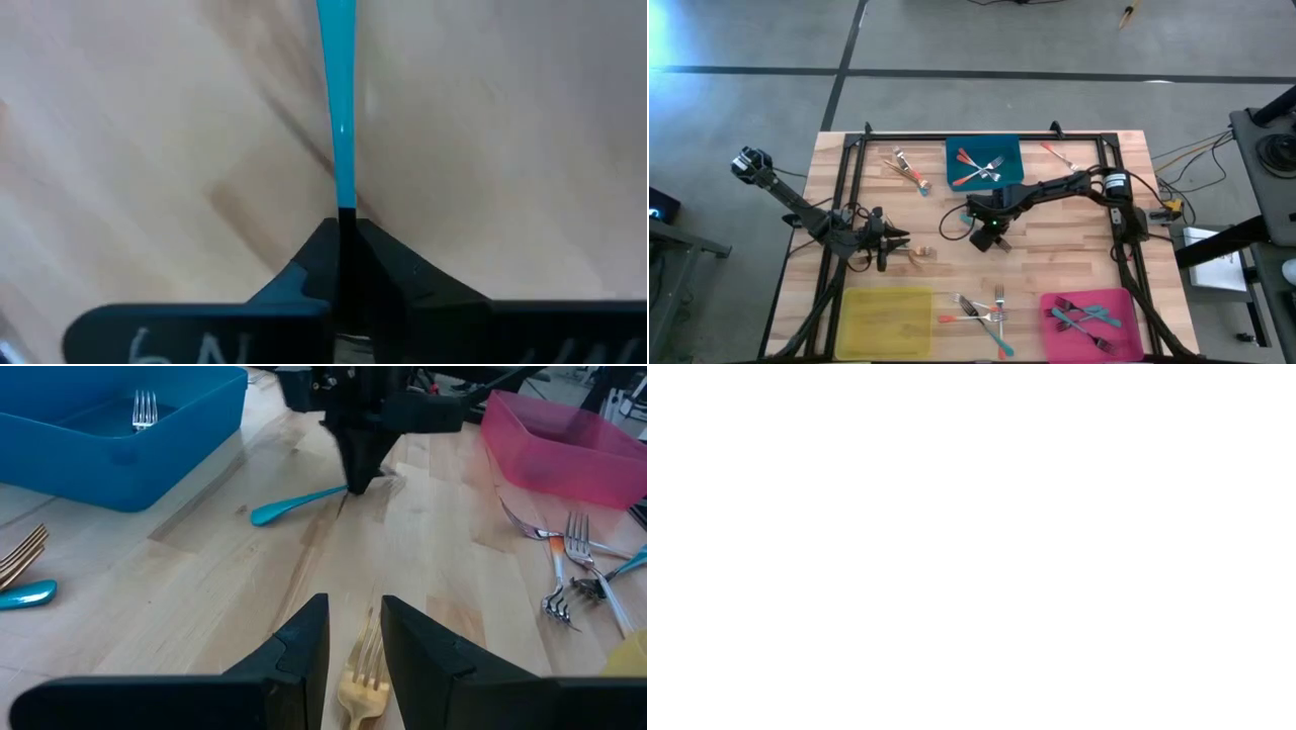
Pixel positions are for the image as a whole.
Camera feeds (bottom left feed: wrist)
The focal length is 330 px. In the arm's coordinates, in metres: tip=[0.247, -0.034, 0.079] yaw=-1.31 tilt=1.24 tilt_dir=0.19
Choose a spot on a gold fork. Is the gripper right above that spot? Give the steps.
Gold fork: at (363, 671)
Spot straight below the gripper: (311, 726)
Offset right in the image ≈ 0.030 m
Offset up in the image ≈ 0.034 m
Image right, in the arm's axes = (cos(yaw), sin(yaw)) = (cos(-1.31), sin(-1.31)) = (0.258, -0.966)
Image up, in the arm's axes = (-sin(yaw), cos(yaw)) = (0.966, 0.258)
Move = offset right × image right + offset up × image up = 0.030 × (0.258, -0.966) + 0.034 × (0.966, 0.258) = (0.041, -0.020) m
New position = tip + move = (0.247, -0.034) + (0.041, -0.020) = (0.288, -0.054) m
Length of the move = √(0.041² + (-0.020)²) = 0.046 m
Lined up (within 0.02 m)? 0.046 ≥ 0.02, so no
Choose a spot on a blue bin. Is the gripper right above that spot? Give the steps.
Blue bin: at (96, 451)
Spot straight below the gripper: (311, 726)
Offset right in the image ≈ -0.167 m
Offset up in the image ≈ 0.147 m
Image right, in the arm's axes = (cos(yaw), sin(yaw)) = (cos(-1.31), sin(-1.31)) = (0.258, -0.966)
Image up, in the arm's axes = (-sin(yaw), cos(yaw)) = (0.966, 0.258)
Move = offset right × image right + offset up × image up = -0.167 × (0.258, -0.966) + 0.147 × (0.966, 0.258) = (0.099, 0.199) m
New position = tip + move = (0.247, -0.034) + (0.099, 0.199) = (0.346, 0.165) m
Length of the move = √(0.099² + 0.199²) = 0.222 m
Lined up (within 0.02 m)? 0.222 ≥ 0.02, so no
